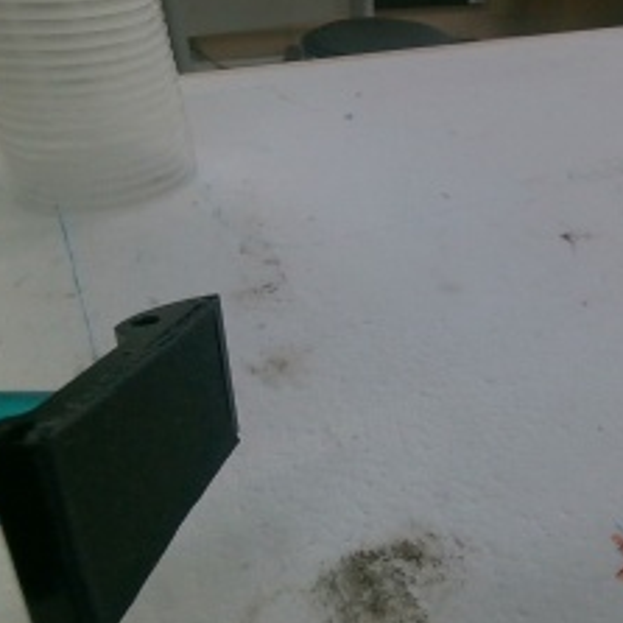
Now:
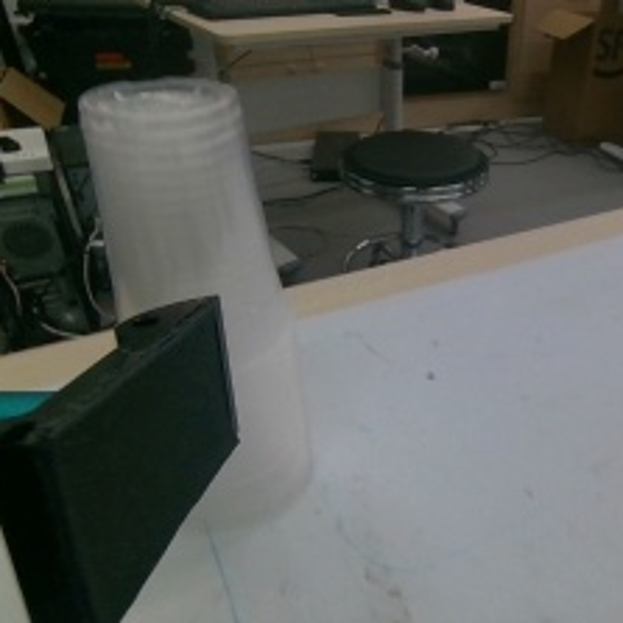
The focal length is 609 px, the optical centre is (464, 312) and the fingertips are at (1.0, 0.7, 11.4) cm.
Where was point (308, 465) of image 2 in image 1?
[191, 171]
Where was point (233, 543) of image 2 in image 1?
[86, 223]
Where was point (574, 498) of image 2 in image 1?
[497, 201]
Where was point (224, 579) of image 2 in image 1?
[69, 249]
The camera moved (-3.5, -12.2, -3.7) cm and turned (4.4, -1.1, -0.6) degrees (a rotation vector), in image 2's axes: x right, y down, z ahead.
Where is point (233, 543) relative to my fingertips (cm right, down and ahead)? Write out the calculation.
Match in image 1: (86, 223)
Lens distortion: small
Corrected for the turn = (86, 223) rotated by (-4.4, 1.1, 0.6) degrees = (106, 267)
Disparity in y = 267 − 543 = -276 px
Pixels from centre = 267 − 312 = -45 px
Depth = (focal length × move down − pixels from centre × move ahead) ÷ disparity = (609 × (-12.2) − (-45) × (-3.7)) ÷ (-276) = (-7429.8 − 166.5) ÷ (-276) = -7596.3 ÷ (-276) = 27.5 cm
Right of the camera = (x − centre x) × depth ÷ focal length = (233 − 464) × 27.5 ÷ 609 = -10.4 cm
Down from the camera = (y − centre y) × depth ÷ focal length = (543 − 312) × 27.5 ÷ 609 = 10.4 cm
From the fingertips = (right, down, depth) − fingertips = (-10.4, 10.4, 27.5) − (1.0, 0.7, 11.4) = (-11.4, 9.7, 16.1) cm
Between the fingers? no
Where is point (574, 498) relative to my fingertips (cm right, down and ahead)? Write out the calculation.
Match in image 1: (497, 201)
Lens distortion: small
Corrected for the turn = (497, 201) rotated by (-4.4, 1.1, 0.6) degrees = (509, 249)
Disparity in y = 249 − 498 = -249 px
Pixels from centre = 249 − 312 = -63 px
Depth = (focal length × move down − pixels from centre × move ahead) ÷ disparity = (609 × (-12.2) − (-63) × (-3.7)) ÷ (-249) = (-7429.8 − 233.1) ÷ (-249) = -7662.9 ÷ (-249) = 30.8 cm
Right of the camera = (x − centre x) × depth ÷ focal length = (574 − 464) × 30.8 ÷ 609 = 5.6 cm
Down from the camera = (y − centre y) × depth ÷ focal length = (498 − 312) × 30.8 ÷ 609 = 9.4 cm
From the fingertips = (right, down, depth) − fingertips = (5.6, 9.4, 30.8) − (1.0, 0.7, 11.4) = (4.6, 8.7, 19.4) cm
Between the fingers? no
